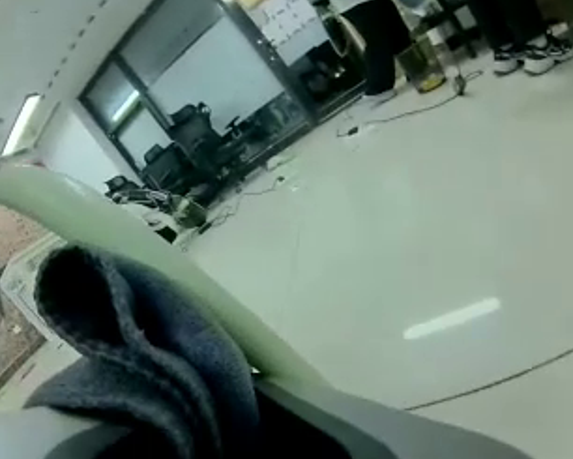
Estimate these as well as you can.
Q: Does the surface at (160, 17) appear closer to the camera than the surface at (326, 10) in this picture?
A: no
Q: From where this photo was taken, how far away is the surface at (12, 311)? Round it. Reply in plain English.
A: From the viewpoint of this photo, the surface at (12, 311) is 2.5 m away.
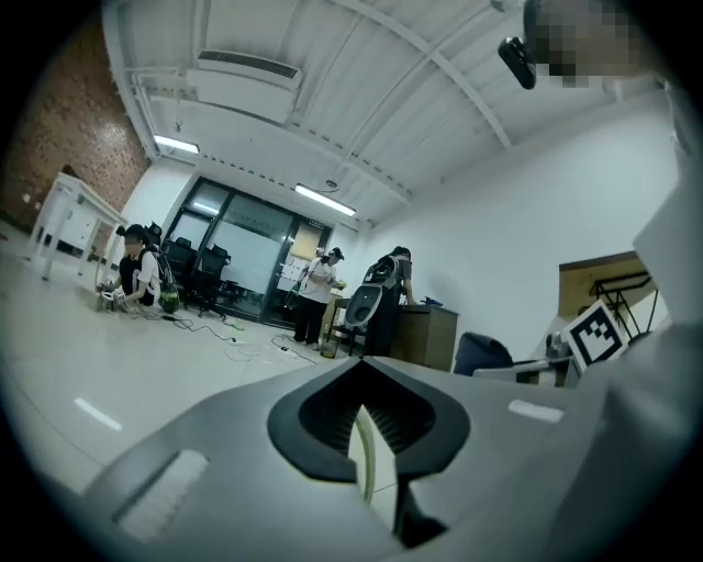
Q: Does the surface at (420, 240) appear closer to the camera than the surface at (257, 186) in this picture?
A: yes
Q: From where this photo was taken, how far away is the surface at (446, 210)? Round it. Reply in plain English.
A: From the viewpoint of this photo, the surface at (446, 210) is 2.0 m away.
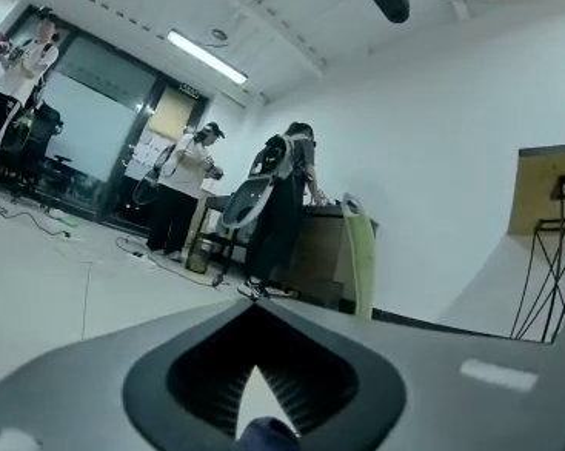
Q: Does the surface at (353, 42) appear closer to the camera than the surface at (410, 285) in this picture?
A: no
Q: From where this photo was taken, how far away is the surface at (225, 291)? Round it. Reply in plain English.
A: From the viewpoint of this photo, the surface at (225, 291) is 1.5 m away.
